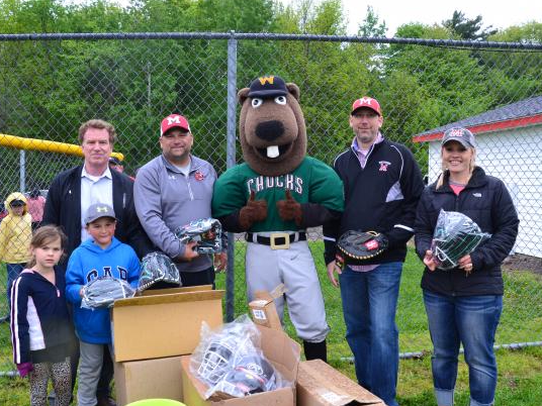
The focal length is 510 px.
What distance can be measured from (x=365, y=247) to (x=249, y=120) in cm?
109

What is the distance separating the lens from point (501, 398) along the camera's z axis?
3.79 meters

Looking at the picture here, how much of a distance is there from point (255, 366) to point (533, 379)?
2.78 m

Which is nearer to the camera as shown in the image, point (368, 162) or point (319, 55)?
point (368, 162)

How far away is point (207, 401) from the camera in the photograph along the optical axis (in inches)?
90.3

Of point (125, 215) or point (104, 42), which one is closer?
point (125, 215)

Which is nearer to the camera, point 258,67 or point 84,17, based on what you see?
point 258,67

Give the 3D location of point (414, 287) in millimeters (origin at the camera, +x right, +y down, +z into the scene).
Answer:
(2031, 1199, 7375)

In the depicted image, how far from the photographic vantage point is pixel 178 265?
3.33m

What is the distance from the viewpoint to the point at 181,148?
3.28 metres

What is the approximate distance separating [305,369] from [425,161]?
24.0ft

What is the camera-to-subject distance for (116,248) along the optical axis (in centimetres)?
314

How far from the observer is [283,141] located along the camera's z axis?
3235 mm

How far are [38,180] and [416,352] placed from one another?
473cm

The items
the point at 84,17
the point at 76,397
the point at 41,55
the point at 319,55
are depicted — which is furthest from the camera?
the point at 84,17

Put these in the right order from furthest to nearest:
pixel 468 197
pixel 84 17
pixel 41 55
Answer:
1. pixel 84 17
2. pixel 41 55
3. pixel 468 197

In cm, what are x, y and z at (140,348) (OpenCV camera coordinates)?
(-73, 81, 284)

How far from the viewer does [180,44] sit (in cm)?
572

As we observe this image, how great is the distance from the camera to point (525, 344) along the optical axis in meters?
4.83

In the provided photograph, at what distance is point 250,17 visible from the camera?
17.7m

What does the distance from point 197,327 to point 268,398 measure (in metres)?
0.77

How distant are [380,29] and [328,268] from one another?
3349cm

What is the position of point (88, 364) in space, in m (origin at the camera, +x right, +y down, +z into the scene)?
(-1.14, 1.00, 3.17)
